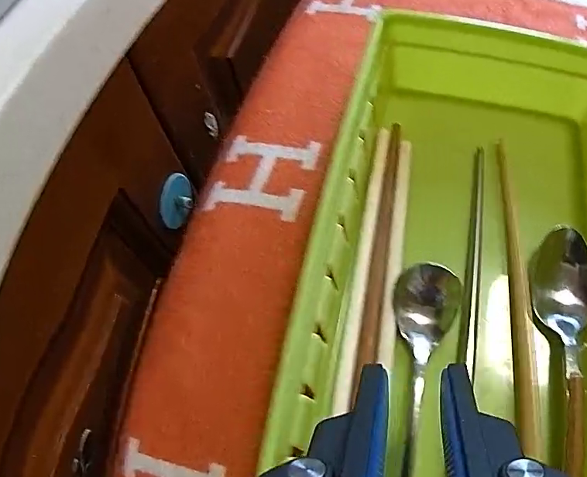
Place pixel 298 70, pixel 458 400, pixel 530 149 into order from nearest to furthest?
pixel 458 400, pixel 530 149, pixel 298 70

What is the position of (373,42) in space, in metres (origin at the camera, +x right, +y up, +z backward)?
(0.031, 0.086, -0.193)

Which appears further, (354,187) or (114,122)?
(114,122)

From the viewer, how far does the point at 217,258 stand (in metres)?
0.21

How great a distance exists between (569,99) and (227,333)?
0.20m

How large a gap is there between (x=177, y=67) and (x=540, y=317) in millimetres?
252

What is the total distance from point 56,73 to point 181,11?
0.13 metres

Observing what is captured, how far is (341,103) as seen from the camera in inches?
9.45

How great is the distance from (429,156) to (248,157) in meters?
0.09

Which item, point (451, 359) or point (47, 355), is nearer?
point (451, 359)

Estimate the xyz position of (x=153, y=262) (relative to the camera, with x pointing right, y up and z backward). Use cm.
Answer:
(-9.5, -1.5, -31.1)

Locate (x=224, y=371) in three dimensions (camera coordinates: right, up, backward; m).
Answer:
(-0.029, -0.052, -0.184)

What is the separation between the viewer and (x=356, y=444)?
3.31 inches

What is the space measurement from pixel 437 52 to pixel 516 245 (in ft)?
0.33

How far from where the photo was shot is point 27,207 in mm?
162

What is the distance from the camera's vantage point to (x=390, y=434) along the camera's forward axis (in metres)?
0.16

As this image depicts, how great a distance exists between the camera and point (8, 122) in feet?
0.48

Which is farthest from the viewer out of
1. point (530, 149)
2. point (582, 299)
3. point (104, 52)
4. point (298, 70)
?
point (298, 70)

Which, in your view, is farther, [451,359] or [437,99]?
[437,99]

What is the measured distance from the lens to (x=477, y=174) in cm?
20.4

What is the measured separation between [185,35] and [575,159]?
242 mm

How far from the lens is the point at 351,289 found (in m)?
0.18

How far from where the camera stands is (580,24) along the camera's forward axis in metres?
0.25
